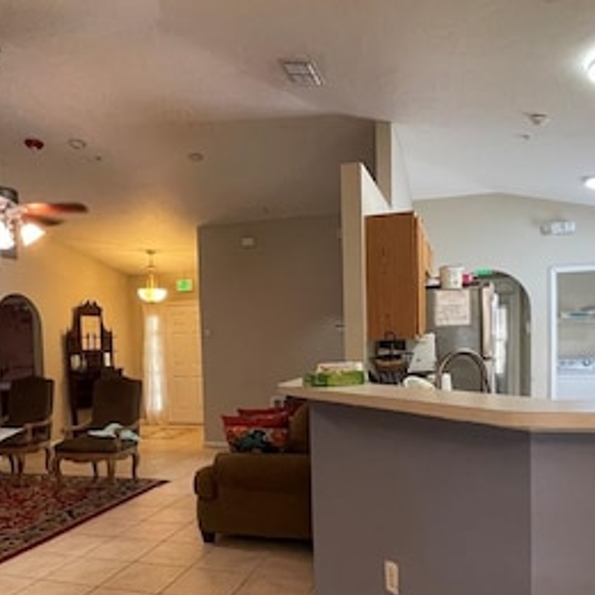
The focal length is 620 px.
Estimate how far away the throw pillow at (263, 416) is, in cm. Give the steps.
Endpoints: (235, 416), (289, 416)
True size ≈ 37.6 cm
Apparent size = 289 - 235 = 54 px
Depth = focal length * true size / apparent size = 620 * 37.6 / 54 = 431.7 cm
